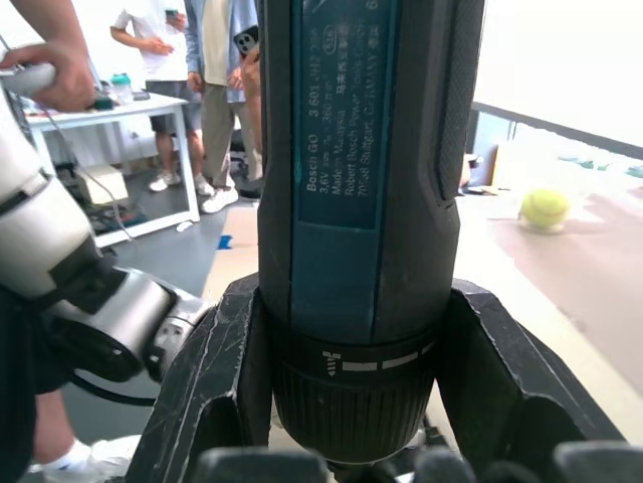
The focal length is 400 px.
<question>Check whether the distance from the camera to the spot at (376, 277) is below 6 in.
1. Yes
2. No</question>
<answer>1</answer>
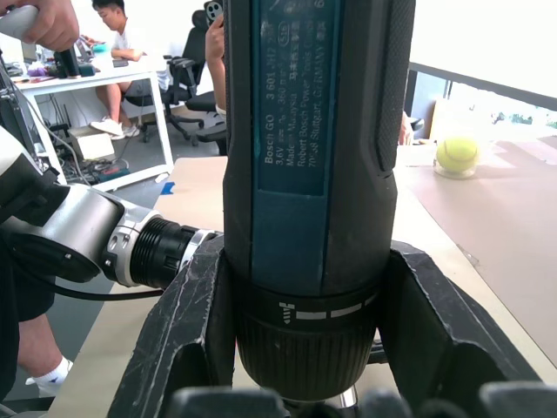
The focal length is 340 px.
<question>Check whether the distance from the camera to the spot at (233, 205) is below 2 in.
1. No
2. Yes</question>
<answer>1</answer>
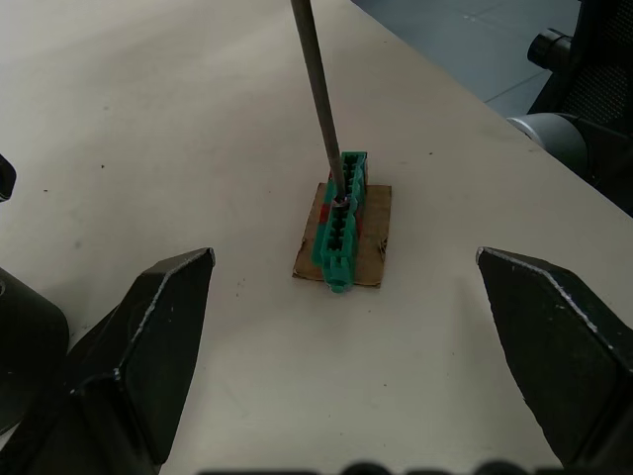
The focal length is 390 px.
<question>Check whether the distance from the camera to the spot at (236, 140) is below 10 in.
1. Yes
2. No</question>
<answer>1</answer>
